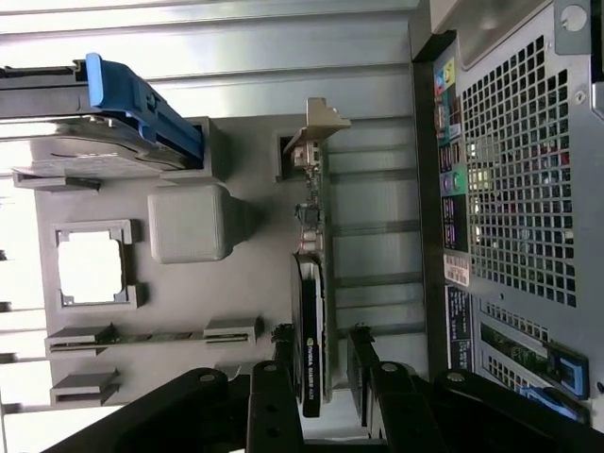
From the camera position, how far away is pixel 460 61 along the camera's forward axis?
222 mm

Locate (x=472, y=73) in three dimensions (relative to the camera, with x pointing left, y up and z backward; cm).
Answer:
(-9.7, 9.0, -20.9)

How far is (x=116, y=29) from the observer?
0.905 feet

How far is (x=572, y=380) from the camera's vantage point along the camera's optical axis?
0.469ft

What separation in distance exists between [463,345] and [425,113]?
6.70 inches

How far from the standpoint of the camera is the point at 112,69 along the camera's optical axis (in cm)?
11.7

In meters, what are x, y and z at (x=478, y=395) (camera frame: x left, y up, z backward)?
(-0.044, -0.041, -0.091)

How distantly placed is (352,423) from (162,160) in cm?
23.8

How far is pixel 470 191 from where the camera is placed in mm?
223

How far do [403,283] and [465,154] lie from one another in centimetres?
10.9

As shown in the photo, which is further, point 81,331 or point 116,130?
point 81,331

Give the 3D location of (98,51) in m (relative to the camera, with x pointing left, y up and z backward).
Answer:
(0.152, 0.135, -0.277)

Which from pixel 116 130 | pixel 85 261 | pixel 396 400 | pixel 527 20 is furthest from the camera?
pixel 85 261

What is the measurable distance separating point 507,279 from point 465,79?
0.387 ft

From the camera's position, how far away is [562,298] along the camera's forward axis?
0.151 m

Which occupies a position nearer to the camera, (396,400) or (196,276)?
(396,400)

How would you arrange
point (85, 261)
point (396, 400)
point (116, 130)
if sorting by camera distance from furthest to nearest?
point (85, 261)
point (116, 130)
point (396, 400)

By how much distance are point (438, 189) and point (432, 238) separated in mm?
35

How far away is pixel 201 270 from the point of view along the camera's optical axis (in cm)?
27.7

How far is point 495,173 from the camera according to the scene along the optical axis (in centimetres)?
19.3

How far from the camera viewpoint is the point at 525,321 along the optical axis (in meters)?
0.180

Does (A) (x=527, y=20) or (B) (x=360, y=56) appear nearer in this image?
(A) (x=527, y=20)

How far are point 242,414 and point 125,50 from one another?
0.282m
